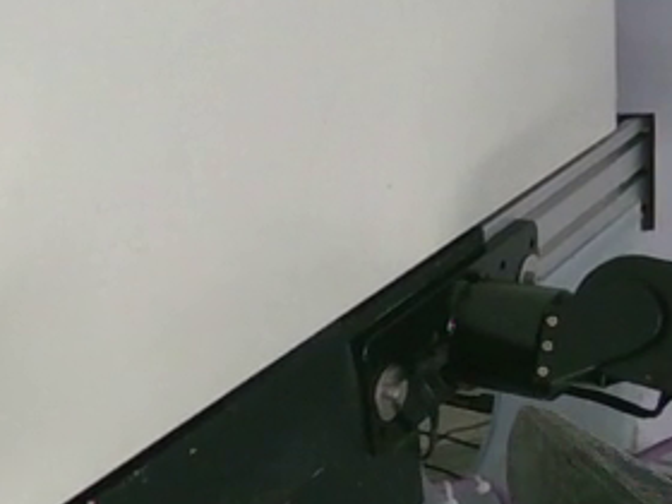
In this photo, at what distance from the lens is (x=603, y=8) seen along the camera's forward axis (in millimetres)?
735

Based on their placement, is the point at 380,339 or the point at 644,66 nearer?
the point at 380,339

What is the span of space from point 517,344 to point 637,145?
30.2 cm

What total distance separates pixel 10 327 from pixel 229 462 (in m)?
0.14

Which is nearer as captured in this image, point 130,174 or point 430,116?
point 130,174

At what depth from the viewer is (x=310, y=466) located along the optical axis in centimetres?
50.8

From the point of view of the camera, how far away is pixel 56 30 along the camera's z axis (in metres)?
0.36

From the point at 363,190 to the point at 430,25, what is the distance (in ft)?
0.33

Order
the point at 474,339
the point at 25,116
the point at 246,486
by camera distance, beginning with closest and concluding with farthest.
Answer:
the point at 25,116, the point at 246,486, the point at 474,339

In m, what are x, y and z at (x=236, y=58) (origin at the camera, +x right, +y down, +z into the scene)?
(-0.042, -0.079, 0.433)

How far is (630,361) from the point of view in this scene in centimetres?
54.3

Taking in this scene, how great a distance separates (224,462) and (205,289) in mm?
80

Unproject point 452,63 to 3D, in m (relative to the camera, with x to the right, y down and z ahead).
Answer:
(0.062, -0.102, 0.577)

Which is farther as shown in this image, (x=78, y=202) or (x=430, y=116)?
(x=430, y=116)

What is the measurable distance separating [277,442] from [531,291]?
0.18 metres

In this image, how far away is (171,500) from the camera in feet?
1.41

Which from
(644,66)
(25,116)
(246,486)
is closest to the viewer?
(25,116)

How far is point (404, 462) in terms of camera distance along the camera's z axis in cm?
58.6

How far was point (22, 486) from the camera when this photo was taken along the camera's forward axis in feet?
1.19

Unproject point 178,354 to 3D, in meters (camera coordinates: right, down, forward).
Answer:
(-0.065, 0.042, 0.425)

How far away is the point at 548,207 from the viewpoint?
2.284 ft

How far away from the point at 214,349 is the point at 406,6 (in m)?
0.21

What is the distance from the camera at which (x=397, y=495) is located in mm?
583
